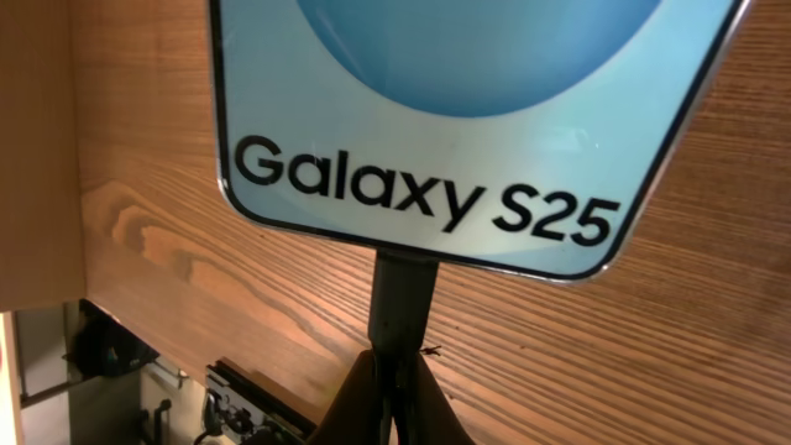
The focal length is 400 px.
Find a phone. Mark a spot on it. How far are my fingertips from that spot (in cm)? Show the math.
Where the fingertips would meet: at (390, 368), depth ≈ 9.5 cm
Phone: at (449, 130), depth ≈ 6.2 cm
Ahead = object depth - fingertip depth = 6.2 - 9.5 = -3.3 cm
Right of the fingertips ≈ 0.9 cm
Down from the fingertips ≈ -4.9 cm
Total distance = √(ahead² + right² + down²) = √((-3.3)² + 0.9² + (-4.9)²) = 6.0 cm
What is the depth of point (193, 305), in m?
0.52
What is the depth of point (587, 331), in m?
0.26
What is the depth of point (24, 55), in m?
0.57
